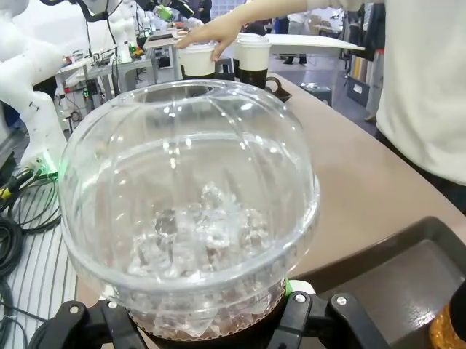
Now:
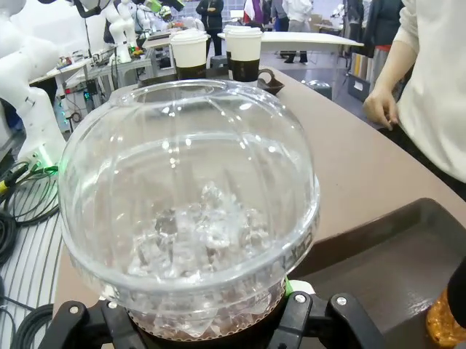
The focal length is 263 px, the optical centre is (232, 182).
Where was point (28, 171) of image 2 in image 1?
[32, 177]
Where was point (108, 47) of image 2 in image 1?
[109, 47]
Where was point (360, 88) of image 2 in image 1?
[360, 91]
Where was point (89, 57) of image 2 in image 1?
[89, 56]
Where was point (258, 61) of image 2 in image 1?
[266, 70]
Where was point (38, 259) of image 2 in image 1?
[46, 269]
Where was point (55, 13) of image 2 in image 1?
[57, 13]
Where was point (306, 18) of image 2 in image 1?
[306, 19]
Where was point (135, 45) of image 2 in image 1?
[135, 45]
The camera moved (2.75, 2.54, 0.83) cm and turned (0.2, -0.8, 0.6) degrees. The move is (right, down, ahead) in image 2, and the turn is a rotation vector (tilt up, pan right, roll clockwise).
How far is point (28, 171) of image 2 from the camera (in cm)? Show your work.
Match in image 1: (32, 177)
Lens distortion: too large to triangulate
Estimated depth ≈ 63.1 cm
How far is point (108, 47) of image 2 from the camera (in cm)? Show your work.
Match in image 1: (109, 47)
Lens distortion: too large to triangulate
Estimated depth ≈ 219.3 cm
